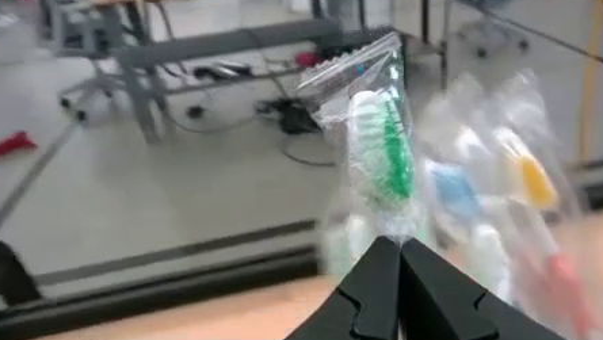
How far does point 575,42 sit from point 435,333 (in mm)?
3798

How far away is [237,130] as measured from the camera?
2678mm

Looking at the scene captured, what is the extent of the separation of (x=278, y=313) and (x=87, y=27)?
315.7 cm

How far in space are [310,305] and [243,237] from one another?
1.501 meters

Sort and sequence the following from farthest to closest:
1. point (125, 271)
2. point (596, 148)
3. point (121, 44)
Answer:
point (121, 44), point (596, 148), point (125, 271)

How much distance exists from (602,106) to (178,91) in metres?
2.463

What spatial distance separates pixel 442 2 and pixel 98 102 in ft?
8.752

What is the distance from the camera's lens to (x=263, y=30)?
2.452 m

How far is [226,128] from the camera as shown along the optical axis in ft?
8.918

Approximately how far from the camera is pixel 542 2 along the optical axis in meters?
4.197

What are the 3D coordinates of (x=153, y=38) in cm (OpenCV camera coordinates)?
(-94.8, -85.4, 298.6)

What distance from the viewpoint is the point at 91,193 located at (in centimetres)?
228.5

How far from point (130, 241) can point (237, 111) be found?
1.268m

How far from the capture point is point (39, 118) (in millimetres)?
3278

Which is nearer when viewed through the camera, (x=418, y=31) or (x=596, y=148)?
(x=596, y=148)

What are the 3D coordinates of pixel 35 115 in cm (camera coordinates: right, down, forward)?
(-185.4, -38.1, 331.3)

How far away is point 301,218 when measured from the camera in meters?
1.839

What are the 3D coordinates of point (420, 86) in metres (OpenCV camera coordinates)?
(0.780, -0.548, 2.798)

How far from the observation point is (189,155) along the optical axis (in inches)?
97.92

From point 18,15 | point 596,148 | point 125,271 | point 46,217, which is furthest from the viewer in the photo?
point 18,15

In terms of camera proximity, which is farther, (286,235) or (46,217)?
(46,217)

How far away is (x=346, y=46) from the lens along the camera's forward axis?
2245 millimetres

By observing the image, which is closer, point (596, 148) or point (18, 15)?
point (596, 148)
